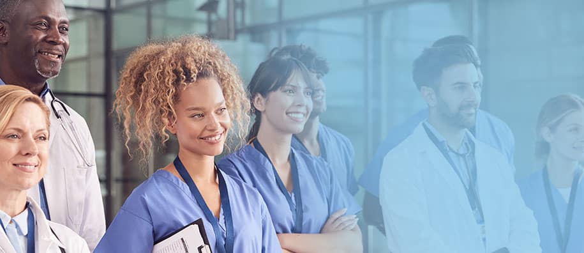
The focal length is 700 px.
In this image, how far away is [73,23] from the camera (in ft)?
24.2

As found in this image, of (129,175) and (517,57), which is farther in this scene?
(129,175)

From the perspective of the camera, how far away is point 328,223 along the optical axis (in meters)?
3.30

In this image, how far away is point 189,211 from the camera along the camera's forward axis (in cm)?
204

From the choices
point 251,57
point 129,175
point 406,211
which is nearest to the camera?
point 406,211

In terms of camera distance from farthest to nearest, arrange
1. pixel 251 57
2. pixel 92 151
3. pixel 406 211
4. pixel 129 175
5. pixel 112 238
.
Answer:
pixel 129 175 > pixel 251 57 > pixel 406 211 > pixel 92 151 > pixel 112 238

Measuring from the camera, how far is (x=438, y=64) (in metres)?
2.97

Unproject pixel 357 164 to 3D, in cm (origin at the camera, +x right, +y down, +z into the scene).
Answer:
(31, 18, 330)

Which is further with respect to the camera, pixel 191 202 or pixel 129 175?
pixel 129 175

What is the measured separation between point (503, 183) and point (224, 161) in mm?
1289

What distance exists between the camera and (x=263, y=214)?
7.30 ft

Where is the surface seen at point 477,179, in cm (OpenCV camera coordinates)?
(76, 22, 287)

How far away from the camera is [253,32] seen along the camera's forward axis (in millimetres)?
4016

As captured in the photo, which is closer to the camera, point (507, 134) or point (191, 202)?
point (191, 202)

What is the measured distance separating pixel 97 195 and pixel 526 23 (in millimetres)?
1773

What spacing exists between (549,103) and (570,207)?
41 centimetres

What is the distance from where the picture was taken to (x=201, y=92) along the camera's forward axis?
6.91 feet

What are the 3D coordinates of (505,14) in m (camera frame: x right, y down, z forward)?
(0.86, -0.45, 2.81)

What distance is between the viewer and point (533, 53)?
2.75 meters

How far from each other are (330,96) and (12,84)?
1.48 metres

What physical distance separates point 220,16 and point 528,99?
92.4 inches

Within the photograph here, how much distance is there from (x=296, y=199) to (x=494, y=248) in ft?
3.04

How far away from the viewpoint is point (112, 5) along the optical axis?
23.4 ft
